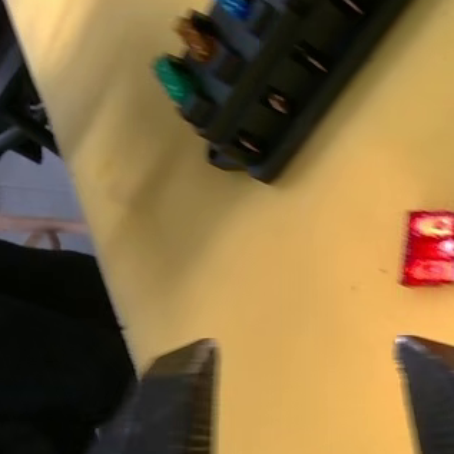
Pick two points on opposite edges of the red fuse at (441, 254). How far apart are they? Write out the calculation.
Actual span ≈ 1.7 cm
Edge pixels: (438, 283), (446, 212)
Apparent span = √((446 − 438)² + (283 − 212)²) = 71 px
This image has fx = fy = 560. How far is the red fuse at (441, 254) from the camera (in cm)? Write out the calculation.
Distance from the camera = focal length × actual span / apparent span = 560 × 1.7 / 71 = 13.4 cm
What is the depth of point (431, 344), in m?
0.092
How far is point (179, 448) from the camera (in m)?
0.064
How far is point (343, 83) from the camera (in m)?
0.167
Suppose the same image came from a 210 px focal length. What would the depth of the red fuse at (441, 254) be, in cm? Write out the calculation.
Distance from the camera = focal length × actual span / apparent span = 210 × 1.7 / 71 = 5.0 cm
